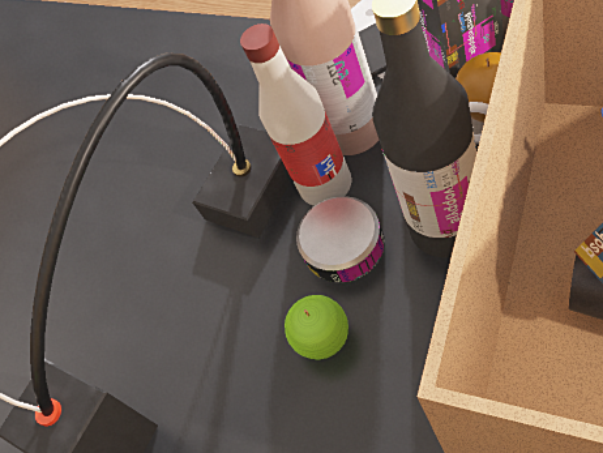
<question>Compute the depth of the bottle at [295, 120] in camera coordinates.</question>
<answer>66.5 cm.</answer>
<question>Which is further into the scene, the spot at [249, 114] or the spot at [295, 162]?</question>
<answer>The spot at [249, 114].</answer>
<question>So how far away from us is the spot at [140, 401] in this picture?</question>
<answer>72.8 cm.</answer>
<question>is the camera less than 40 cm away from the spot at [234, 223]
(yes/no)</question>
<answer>No.</answer>
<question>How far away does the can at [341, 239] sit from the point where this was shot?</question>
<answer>71.6 cm.</answer>
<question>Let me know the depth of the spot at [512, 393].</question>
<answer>62.9 cm.</answer>
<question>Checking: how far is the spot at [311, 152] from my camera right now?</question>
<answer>70.4 cm.</answer>
